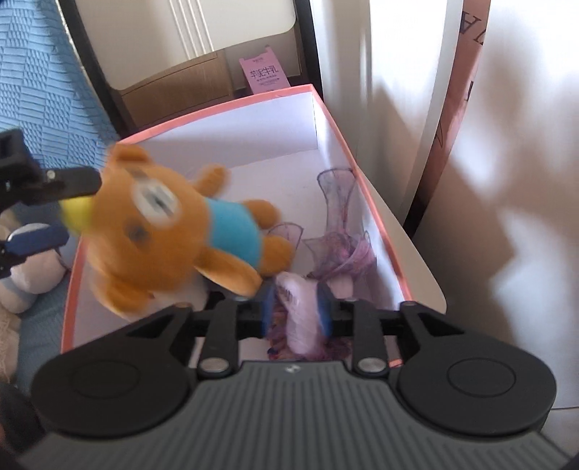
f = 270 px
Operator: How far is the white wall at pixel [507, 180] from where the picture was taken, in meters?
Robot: Its depth is about 0.19m.
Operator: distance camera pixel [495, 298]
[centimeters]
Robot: About 24cm from the camera.
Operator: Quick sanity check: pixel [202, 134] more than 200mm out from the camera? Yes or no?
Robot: yes
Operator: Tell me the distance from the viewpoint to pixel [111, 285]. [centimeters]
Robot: Roughly 14cm.
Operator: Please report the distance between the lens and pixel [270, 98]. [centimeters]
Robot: Its depth is about 32cm.
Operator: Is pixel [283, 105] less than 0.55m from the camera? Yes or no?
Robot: yes
